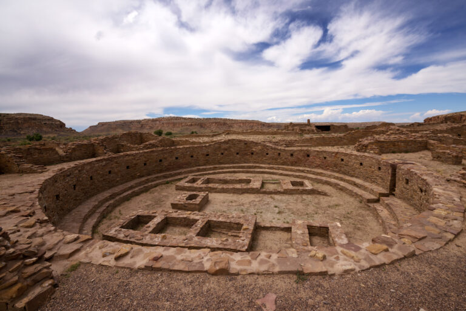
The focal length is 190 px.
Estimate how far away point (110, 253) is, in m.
4.39
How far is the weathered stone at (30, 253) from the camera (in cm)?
372.3
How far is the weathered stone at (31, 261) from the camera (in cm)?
350.4
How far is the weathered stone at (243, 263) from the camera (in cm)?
404.1
